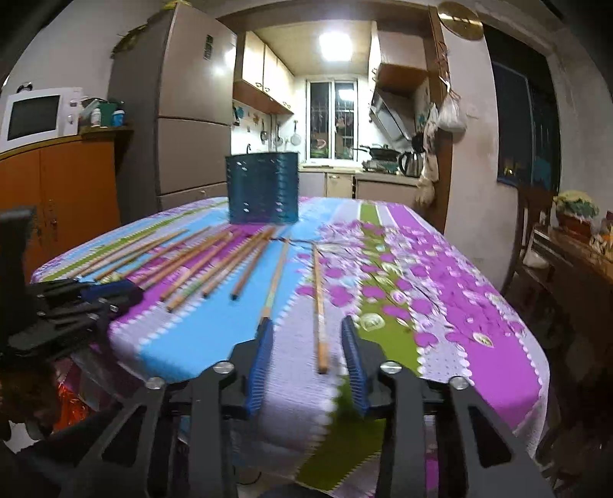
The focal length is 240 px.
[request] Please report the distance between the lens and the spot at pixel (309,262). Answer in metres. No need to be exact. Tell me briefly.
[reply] 0.3 metres from the camera.
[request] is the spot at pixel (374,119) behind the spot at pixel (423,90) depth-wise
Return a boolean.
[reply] True
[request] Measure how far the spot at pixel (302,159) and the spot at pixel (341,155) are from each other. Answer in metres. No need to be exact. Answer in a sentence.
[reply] I get 0.6 metres.
